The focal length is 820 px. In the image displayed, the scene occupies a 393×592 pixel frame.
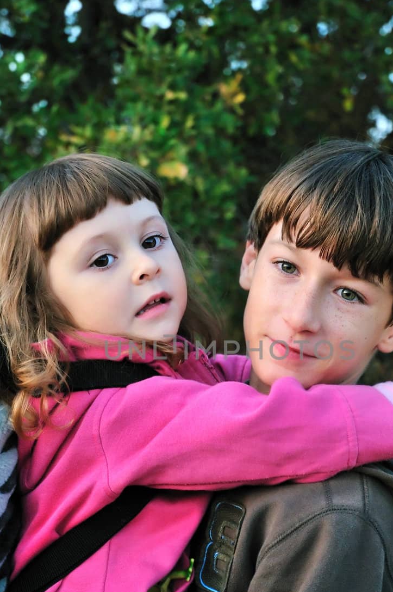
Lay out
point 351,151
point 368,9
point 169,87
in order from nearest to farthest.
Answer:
point 351,151 → point 169,87 → point 368,9

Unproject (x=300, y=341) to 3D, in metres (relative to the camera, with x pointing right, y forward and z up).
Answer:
(0.24, 1.91, -0.11)

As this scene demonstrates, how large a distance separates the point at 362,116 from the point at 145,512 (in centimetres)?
442

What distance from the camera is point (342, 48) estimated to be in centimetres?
506

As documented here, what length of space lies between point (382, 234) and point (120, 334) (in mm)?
646

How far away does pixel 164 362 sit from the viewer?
187cm

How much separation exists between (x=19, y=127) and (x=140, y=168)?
249 centimetres

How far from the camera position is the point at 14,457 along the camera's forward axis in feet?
5.74

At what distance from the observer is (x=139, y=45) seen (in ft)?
14.1

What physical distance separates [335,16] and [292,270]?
3435 mm

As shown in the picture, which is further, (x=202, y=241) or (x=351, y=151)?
(x=202, y=241)

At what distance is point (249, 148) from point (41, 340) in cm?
377

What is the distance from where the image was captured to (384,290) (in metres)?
1.95

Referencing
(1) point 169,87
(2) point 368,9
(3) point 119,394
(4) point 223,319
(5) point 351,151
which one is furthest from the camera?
(2) point 368,9

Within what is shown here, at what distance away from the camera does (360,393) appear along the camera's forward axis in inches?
66.3

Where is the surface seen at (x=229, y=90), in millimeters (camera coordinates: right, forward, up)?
(177, 4488, 1101)

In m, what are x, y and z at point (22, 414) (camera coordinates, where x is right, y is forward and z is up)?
(-0.37, 1.73, -0.25)

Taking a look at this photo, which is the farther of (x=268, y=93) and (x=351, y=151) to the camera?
(x=268, y=93)

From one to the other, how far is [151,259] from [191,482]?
1.77ft

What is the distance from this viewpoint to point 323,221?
1.90 m

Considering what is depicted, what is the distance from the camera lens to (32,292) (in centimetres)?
195

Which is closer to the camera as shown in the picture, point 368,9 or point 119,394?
point 119,394

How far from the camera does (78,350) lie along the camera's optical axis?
6.08 feet
